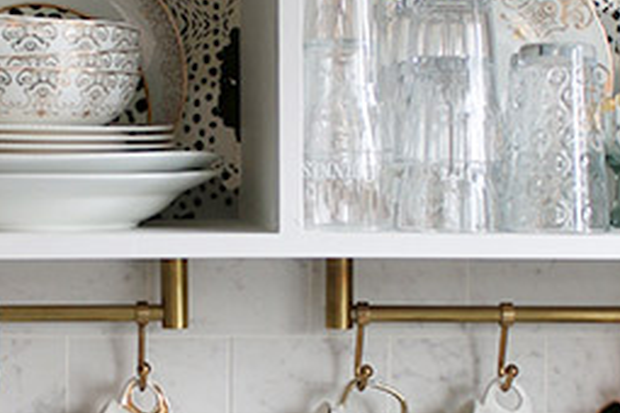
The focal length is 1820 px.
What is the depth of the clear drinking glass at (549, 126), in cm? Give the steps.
Endpoints: (555, 42), (555, 234)
Actual size ≈ 17.4 cm
Size in the image = 234 - 42 = 192 px
Distance from the camera = focal length · actual size / size in the image = 1820 · 17.4 / 192 = 164.9 cm
